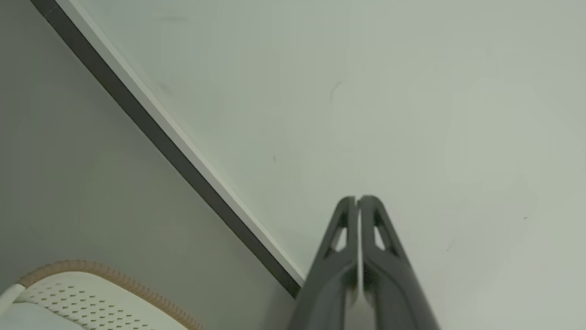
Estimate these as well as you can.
Of the spot at [224, 275] and the spot at [367, 142], the one farther from the camera is the spot at [224, 275].
Measured from the camera, the spot at [453, 268] is 0.731m away.
The spot at [195, 51] sits 0.595m from the camera.
The real-world distance between the spot at [453, 268] and the spot at [540, 142] is approximately 0.353m.
Relative to the camera, the spot at [540, 142] sits at a depth of 0.531m.
The real-world distance between the spot at [367, 142] and the spot at [224, 275] is approximately 0.411m.
Between the spot at [195, 51] and the spot at [68, 173], the distance is 0.270m.
